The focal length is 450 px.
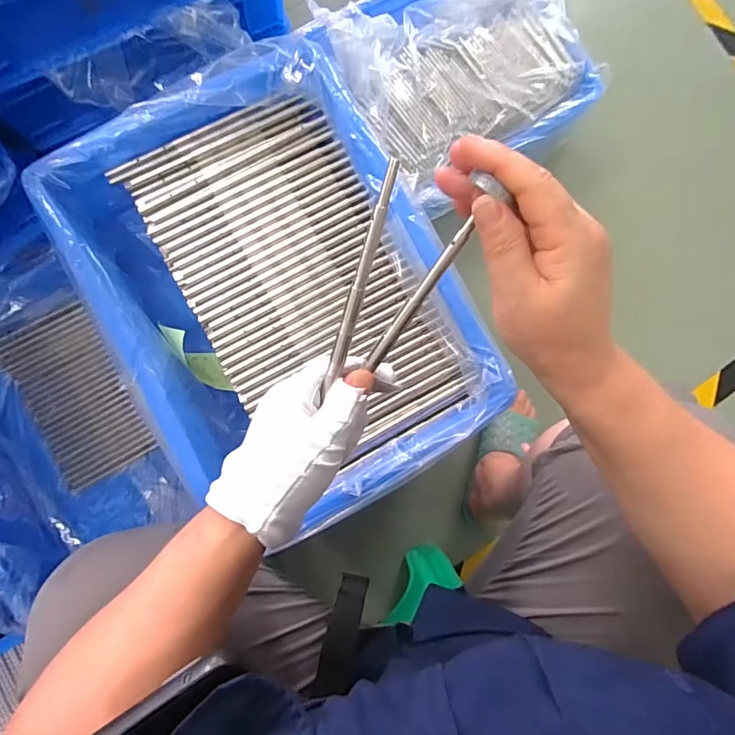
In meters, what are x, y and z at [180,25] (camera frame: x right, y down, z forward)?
(-0.221, -0.404, 0.537)

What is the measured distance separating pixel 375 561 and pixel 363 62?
2.404ft

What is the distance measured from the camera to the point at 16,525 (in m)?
0.588

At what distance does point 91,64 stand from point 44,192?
226mm

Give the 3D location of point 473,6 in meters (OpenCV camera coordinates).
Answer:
(0.156, -0.530, 0.668)

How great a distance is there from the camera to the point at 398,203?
0.429 metres

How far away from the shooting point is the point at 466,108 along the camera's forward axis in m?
0.654

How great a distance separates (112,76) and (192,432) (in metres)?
0.448

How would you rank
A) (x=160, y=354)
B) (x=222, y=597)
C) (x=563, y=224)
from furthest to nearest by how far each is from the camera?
1. (x=160, y=354)
2. (x=222, y=597)
3. (x=563, y=224)

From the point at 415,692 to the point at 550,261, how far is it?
231 mm

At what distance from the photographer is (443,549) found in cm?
72.6

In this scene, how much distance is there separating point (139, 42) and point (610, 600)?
2.498 feet

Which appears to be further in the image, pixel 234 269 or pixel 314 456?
pixel 234 269

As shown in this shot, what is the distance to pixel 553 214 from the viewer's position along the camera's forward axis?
207mm

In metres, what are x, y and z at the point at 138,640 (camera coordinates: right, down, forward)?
(-0.121, 0.144, 0.240)

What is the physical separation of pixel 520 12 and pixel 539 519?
2.350 feet

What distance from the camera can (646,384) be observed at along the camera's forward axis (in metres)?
0.247

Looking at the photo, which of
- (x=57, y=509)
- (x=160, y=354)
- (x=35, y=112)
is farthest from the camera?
(x=57, y=509)

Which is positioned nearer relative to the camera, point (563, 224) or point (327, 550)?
point (563, 224)

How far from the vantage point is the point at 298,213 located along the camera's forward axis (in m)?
0.463

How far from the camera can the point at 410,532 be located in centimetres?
74.0

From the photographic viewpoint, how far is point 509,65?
668mm

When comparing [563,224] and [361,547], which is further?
[361,547]
